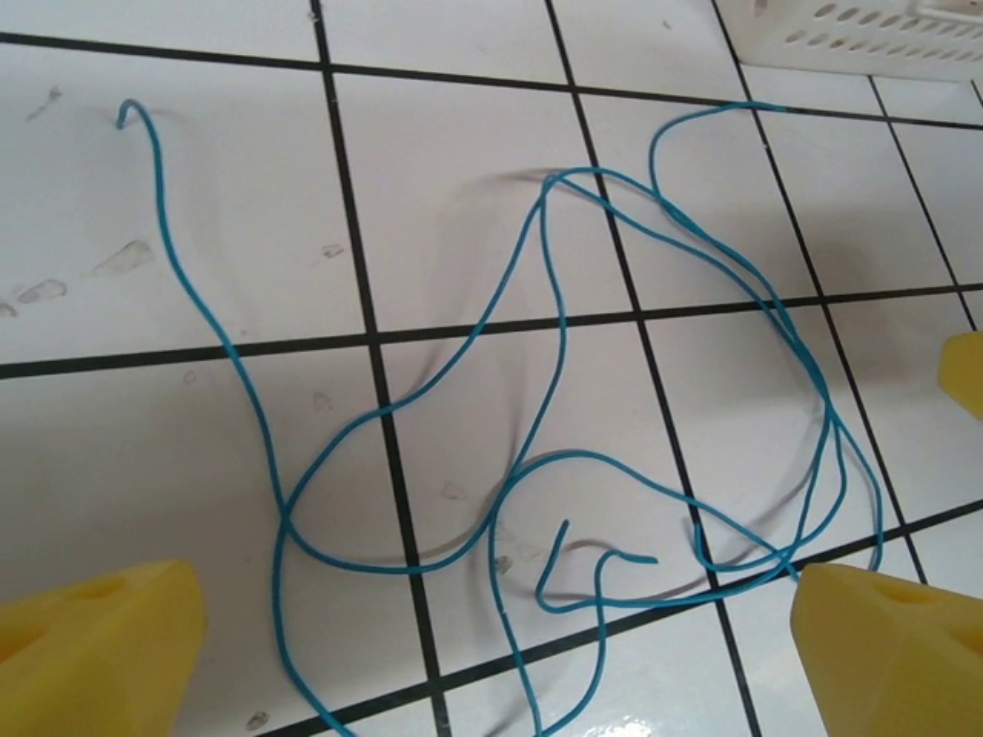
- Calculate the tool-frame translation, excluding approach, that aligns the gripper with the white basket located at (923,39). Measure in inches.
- right by 8.6 inches / up by 3.5 inches
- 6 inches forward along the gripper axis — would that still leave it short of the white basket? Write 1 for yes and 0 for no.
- 1
